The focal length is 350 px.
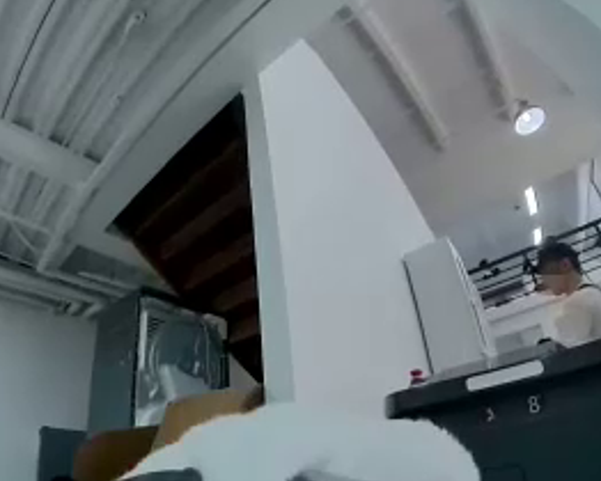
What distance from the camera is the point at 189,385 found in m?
1.468

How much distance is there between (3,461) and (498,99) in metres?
7.961

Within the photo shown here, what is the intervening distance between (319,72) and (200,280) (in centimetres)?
175.9

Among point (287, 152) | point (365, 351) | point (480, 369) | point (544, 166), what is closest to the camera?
point (480, 369)

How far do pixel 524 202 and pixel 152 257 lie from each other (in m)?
5.925

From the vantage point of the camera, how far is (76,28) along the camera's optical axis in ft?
4.307

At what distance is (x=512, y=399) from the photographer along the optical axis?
0.549m

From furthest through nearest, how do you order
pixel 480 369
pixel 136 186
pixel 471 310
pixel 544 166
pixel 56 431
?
pixel 544 166 → pixel 56 431 → pixel 136 186 → pixel 471 310 → pixel 480 369

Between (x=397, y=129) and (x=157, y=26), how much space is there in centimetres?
568.4

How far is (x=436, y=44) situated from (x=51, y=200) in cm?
552.6

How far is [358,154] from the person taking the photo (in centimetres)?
223.5

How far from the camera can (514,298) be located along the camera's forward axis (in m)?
5.429

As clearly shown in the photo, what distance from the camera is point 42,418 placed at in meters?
2.165

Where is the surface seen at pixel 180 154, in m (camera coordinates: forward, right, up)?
(2.077, -0.734, 0.554)

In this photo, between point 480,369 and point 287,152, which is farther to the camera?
point 287,152

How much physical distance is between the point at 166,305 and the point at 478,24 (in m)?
5.648

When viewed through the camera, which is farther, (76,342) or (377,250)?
(76,342)

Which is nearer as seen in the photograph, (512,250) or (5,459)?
(5,459)

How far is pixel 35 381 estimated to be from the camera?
2270 millimetres

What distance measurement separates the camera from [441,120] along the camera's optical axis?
20.030 ft

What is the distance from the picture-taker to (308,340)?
87.0 cm

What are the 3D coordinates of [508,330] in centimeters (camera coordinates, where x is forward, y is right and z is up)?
(497.1, 323.1, -128.4)

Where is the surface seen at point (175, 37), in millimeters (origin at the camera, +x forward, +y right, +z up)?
(1485, -549, 977)
